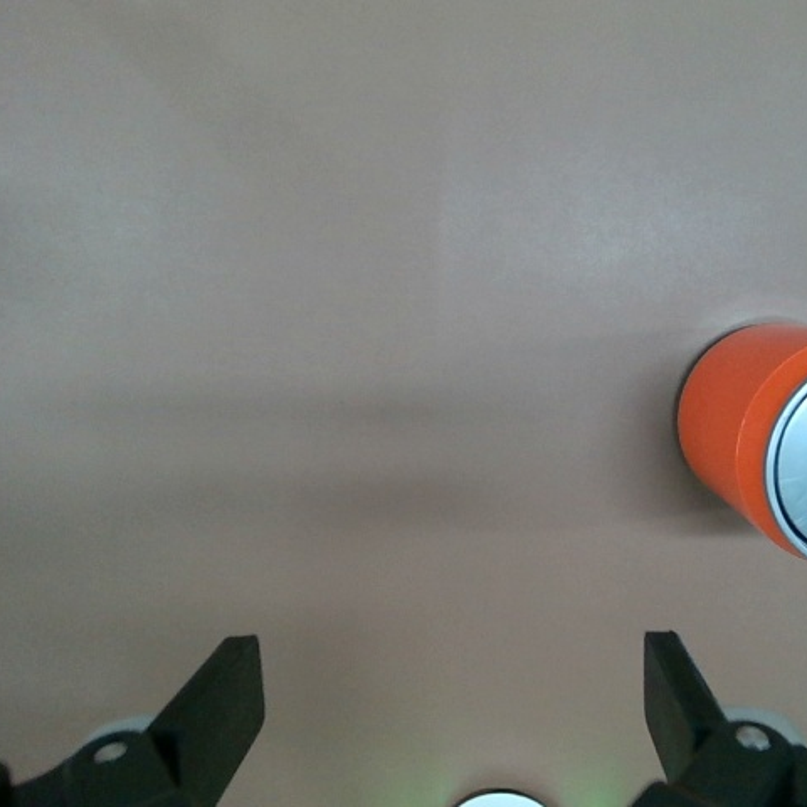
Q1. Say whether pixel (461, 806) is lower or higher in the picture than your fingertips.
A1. lower

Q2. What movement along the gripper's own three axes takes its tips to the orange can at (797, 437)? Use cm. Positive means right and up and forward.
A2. 21.9, 0.5, 28.0

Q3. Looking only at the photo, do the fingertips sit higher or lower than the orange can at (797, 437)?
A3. lower

